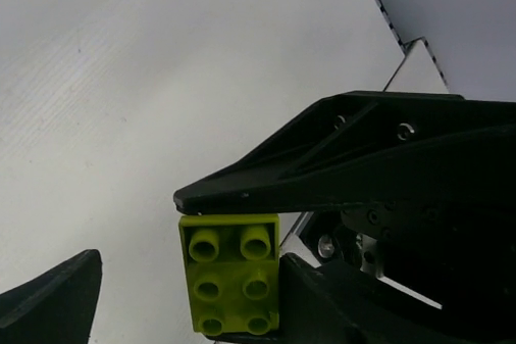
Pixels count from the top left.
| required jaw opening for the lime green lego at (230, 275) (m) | 0.03 |
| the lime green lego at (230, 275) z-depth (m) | 0.13 |
